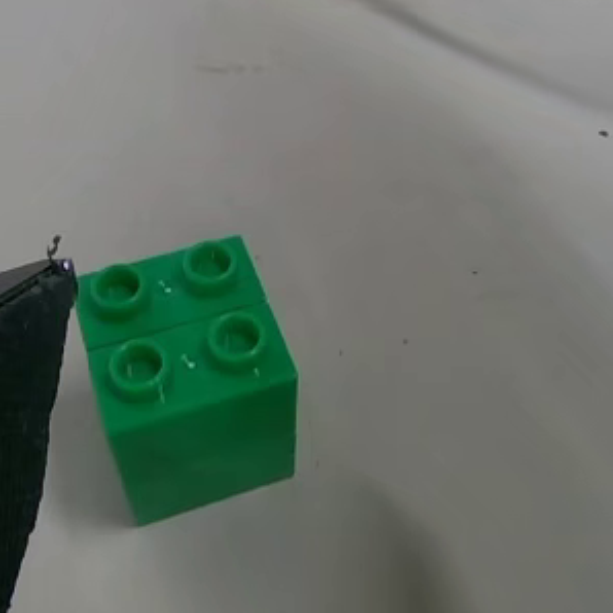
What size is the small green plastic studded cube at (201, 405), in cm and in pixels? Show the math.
Real size ≈ 4.7 cm
Opposite edges: (154, 255), (231, 497)
Size in the image = √((231 − 154)² + (497 − 255)²) = 254 px
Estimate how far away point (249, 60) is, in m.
0.245
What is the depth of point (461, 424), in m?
0.163
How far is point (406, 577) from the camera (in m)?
0.144
